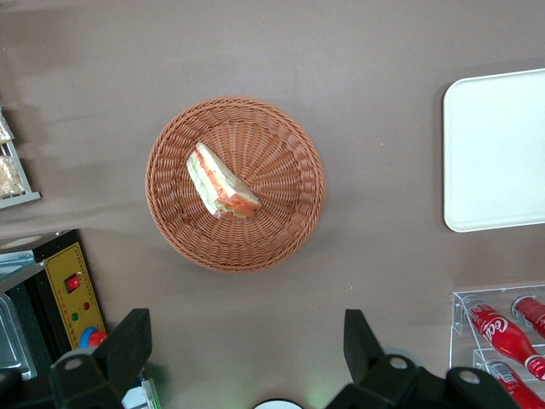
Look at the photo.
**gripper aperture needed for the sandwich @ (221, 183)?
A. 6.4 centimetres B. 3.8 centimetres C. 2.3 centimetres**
A.

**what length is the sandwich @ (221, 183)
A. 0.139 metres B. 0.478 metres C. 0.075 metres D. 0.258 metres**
A.

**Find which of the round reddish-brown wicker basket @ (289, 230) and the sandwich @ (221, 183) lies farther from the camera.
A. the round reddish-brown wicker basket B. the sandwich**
A.

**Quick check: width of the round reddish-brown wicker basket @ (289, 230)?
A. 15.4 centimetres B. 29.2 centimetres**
B.

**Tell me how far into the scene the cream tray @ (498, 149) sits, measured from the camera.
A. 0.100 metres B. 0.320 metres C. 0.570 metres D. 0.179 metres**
C.

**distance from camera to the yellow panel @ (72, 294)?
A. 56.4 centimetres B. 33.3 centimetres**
A.

